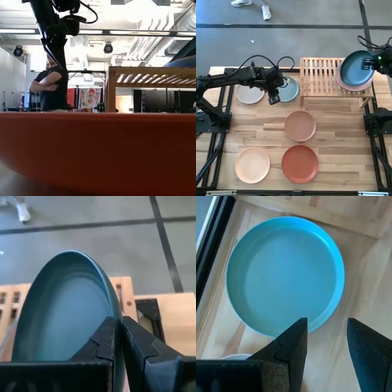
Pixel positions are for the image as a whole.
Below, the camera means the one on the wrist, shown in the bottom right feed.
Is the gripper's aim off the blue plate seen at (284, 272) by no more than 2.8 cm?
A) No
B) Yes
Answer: A
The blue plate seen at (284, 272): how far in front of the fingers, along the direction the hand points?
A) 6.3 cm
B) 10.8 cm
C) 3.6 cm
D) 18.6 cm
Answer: D
